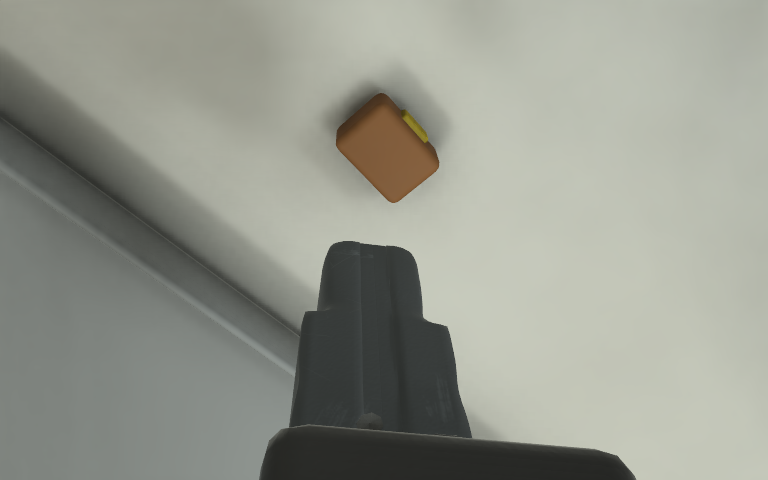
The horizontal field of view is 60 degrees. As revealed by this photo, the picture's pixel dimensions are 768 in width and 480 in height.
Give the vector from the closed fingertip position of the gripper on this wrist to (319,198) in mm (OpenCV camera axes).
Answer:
(-18, -28, 80)

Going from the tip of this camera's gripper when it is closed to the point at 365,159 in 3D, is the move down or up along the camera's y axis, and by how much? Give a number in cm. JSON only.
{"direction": "up", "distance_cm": 3.9}

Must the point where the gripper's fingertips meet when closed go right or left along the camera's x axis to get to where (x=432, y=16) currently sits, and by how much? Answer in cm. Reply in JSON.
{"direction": "right", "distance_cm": 2.0}

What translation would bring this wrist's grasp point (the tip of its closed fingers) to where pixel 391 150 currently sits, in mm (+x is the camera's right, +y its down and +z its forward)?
(7, -41, 55)

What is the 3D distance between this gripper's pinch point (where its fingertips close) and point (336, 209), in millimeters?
86

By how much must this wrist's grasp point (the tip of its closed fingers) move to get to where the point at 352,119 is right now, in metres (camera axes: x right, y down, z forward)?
(-0.005, -0.052, 0.058)

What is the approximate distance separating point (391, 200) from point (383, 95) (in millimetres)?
34

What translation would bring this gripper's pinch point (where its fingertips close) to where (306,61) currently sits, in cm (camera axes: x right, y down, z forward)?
(-2.0, -7.0, 5.7)

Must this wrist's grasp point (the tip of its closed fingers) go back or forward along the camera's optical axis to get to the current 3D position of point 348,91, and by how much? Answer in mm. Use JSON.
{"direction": "forward", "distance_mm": 62}

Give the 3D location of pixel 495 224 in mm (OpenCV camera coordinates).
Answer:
(41, -6, 245)

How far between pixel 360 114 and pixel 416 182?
0.094 feet

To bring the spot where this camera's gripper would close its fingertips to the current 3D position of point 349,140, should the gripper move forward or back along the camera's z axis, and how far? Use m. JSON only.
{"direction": "forward", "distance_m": 0.053}

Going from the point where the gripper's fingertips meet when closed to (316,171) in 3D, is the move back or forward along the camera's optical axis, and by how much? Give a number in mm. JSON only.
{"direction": "forward", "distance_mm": 75}

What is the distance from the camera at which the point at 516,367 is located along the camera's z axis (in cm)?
27.7

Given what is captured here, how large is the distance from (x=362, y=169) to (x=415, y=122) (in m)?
0.023

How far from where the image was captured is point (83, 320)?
0.252m

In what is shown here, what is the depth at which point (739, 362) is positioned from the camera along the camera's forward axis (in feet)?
0.920

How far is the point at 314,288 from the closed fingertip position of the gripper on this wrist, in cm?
10.0

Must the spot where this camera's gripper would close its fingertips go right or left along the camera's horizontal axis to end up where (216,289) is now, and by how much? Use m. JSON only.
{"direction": "left", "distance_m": 0.055}

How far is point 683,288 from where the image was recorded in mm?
262
